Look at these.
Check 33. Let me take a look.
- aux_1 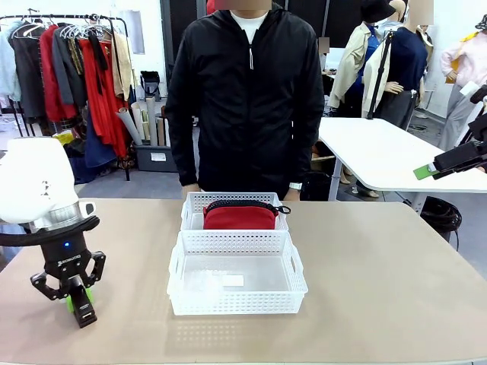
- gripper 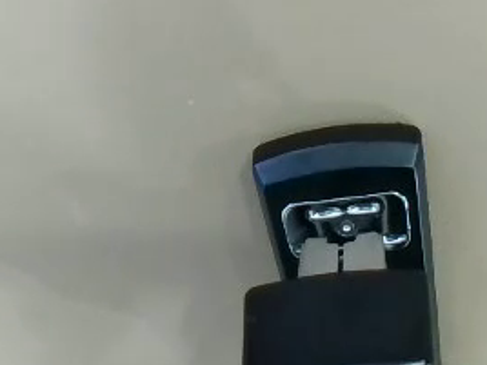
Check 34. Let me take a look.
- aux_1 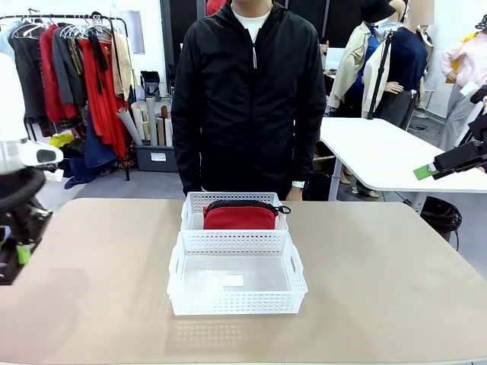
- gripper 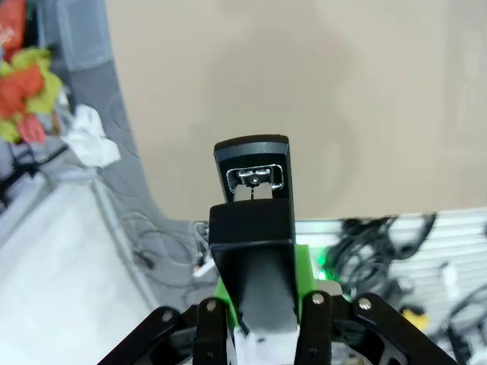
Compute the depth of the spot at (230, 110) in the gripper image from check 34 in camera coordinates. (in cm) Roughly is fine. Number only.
28
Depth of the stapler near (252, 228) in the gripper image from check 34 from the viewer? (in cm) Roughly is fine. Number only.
9
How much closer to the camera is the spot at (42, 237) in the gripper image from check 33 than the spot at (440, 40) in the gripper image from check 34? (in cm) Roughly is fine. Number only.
6
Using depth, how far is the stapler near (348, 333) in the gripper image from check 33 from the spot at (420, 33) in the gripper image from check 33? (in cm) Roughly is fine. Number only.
6
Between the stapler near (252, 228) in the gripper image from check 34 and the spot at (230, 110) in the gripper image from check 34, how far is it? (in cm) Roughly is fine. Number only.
21
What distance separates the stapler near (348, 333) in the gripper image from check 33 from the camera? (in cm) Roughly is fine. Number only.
9
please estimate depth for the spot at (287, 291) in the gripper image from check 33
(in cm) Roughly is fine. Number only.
10
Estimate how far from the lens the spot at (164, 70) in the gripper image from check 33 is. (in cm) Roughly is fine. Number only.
13
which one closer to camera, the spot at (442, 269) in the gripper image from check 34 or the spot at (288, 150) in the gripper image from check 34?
spot at (288, 150) in the gripper image from check 34
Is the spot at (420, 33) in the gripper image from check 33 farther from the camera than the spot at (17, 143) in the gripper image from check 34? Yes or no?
No
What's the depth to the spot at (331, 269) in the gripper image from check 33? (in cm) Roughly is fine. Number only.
12
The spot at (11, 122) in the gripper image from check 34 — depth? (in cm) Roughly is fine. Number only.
109
